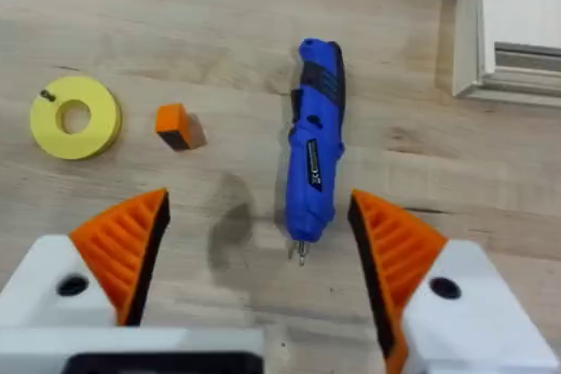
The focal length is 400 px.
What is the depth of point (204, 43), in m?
0.440
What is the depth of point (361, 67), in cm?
43.8
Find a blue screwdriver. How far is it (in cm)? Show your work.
Position in the image: (316, 147)
Edges: (311, 243), (321, 40)
Apparent size = sqrt((321 - 311)**2 + (243 - 40)**2) = 203 px
Physical size ~ 20.5 cm
Distance from the camera = focal length * physical size / apparent size = 400 * 20.5 / 203 = 40.4 cm
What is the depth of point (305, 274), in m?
0.406
